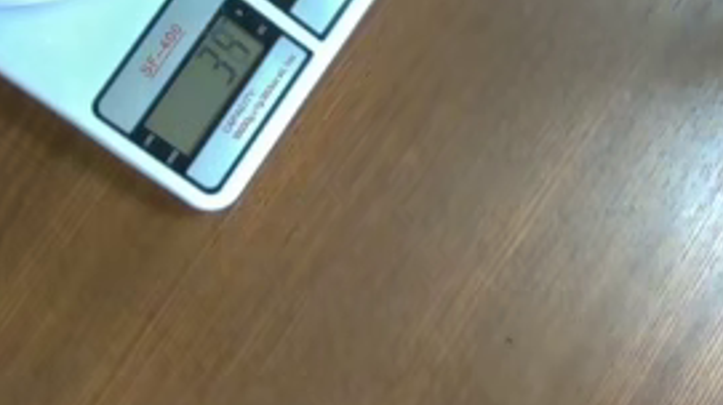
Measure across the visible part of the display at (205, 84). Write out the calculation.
True size ≈ 5.0 cm
Edge pixels: (167, 140), (243, 30)
Size in pixels = √((243 - 167)² + (140 - 30)²) = 134 px
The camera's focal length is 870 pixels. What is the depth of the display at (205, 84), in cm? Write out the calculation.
Depth = focal length × true size / size in pixels = 870 × 5.0 / 134 = 32.5 cm
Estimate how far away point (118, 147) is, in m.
0.316
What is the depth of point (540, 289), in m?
0.357
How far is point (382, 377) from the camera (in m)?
0.346
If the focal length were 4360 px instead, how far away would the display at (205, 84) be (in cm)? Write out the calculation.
Depth = focal length × true size / size in pixels = 4360 × 5.0 / 134 = 162.7 cm
